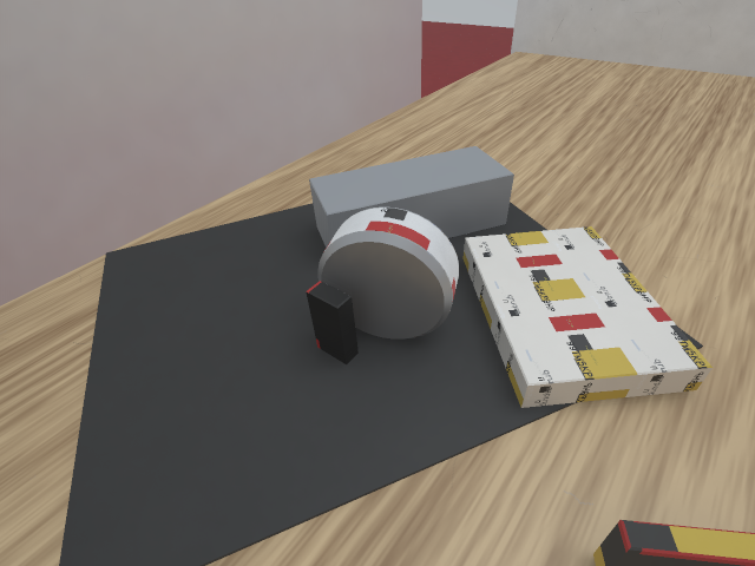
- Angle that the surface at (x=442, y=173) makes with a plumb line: 90°
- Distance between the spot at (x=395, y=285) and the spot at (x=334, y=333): 5 cm
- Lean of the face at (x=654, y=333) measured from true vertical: 90°
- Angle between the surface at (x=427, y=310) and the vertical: 0°
